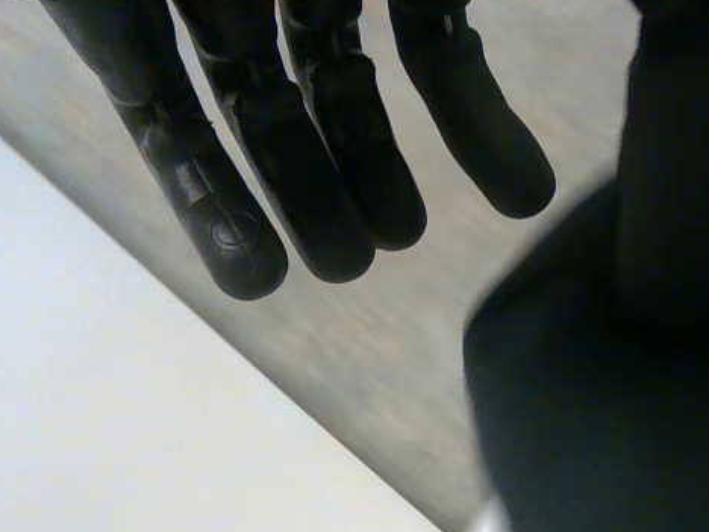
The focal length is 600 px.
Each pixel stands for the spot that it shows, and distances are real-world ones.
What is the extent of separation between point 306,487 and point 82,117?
388 millimetres

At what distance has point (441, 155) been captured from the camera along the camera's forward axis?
20.30 inches

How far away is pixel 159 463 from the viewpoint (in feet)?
1.47

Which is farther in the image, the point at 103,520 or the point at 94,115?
the point at 94,115

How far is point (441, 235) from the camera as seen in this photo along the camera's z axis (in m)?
0.53

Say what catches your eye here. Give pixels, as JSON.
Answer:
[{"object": "shorts", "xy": [677, 494]}]

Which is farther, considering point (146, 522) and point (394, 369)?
point (394, 369)

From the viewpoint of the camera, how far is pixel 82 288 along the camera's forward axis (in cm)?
51.7

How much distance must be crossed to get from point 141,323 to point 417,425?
271 millimetres

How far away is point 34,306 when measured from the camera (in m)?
0.48

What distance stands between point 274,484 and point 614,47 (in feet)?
1.50

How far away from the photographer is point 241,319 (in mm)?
582

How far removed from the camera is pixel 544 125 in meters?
0.49

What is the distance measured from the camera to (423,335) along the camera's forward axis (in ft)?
1.82

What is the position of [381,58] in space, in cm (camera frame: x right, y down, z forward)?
(2.3, -17.5, 50.7)

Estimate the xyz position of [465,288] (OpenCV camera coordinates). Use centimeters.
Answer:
(10.2, 2.1, 53.7)

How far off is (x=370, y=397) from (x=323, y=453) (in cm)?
6.9
